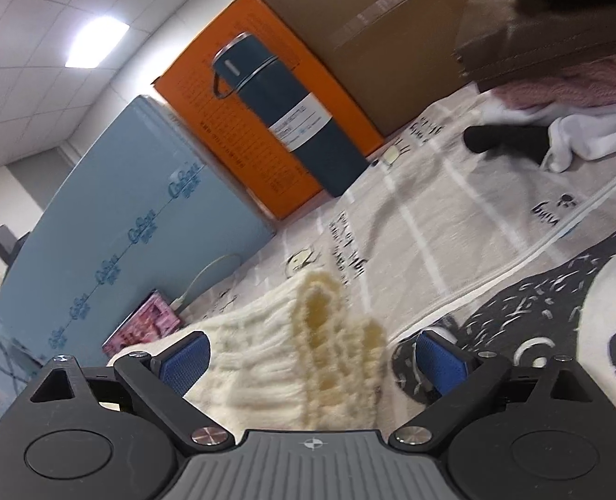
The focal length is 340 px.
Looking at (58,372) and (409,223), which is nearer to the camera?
(58,372)

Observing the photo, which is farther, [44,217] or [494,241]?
[44,217]

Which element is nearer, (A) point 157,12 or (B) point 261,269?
(B) point 261,269

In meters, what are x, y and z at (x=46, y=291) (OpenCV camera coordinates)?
(-0.419, 0.066, 0.438)

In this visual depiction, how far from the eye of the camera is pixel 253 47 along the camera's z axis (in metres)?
0.332

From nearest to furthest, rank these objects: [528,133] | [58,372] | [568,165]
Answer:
[58,372], [568,165], [528,133]

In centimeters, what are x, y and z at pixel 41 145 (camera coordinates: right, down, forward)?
(-320.7, -126.5, 311.1)

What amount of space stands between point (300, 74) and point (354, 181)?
6.34 inches

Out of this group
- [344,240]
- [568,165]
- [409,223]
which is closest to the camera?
[568,165]

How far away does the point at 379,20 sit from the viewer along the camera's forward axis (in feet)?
1.209

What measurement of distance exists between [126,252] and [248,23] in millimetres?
356

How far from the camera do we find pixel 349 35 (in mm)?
386

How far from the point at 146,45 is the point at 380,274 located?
447.0cm

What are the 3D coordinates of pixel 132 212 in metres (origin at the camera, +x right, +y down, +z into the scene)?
(-0.240, -0.052, 0.432)

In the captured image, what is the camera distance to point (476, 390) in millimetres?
68

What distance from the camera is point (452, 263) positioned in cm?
17.9

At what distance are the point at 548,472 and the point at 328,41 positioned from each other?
1.544 feet

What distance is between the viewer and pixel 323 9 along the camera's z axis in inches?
14.54

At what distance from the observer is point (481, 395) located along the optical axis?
0.065 meters

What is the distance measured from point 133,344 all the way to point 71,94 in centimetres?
385.6

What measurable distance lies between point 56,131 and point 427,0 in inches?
175.83

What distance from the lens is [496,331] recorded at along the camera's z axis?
0.128 metres

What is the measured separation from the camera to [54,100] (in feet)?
8.724
